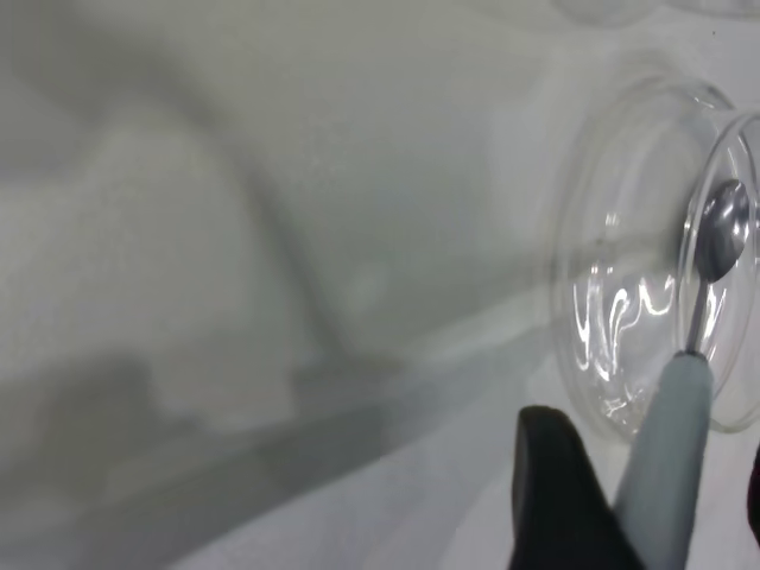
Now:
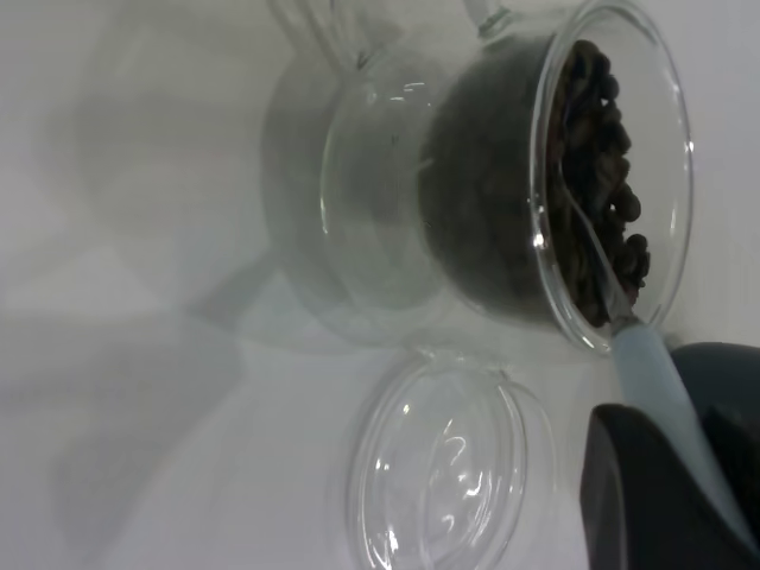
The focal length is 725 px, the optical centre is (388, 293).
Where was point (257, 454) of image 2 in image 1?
[455, 188]
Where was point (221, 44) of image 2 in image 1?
out of view
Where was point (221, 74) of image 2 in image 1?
out of view
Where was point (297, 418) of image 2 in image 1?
[500, 138]
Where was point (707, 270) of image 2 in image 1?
out of view
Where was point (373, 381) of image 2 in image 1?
[586, 88]
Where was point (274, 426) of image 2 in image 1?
[473, 149]
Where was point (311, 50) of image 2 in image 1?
out of view
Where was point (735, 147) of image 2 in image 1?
out of view
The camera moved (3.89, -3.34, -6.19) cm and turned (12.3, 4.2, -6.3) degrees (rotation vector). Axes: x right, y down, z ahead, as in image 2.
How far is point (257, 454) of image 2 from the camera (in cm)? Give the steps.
Same point in image 1: (455, 188)
Lens distortion: small
With the camera's turn undone = (455, 188) rotated by (-12.3, -4.2, 6.3) degrees = (404, 349)
Disparity in x = 404 - 257 = 147 px
Pixels from centre = 404 - 388 = 16 px
Depth = (focal length × move right - pixels from centre × move ahead) / disparity = (725 × 3.89 - 16 × (-6.19)) / 147 = (2820.25 - (-99.04)) / 147 = 2919.29 / 147 = 19.9 cm
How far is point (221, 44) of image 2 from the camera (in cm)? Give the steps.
Same point in image 1: out of view, so can't triangulate
Depth ≈ 18.8 cm
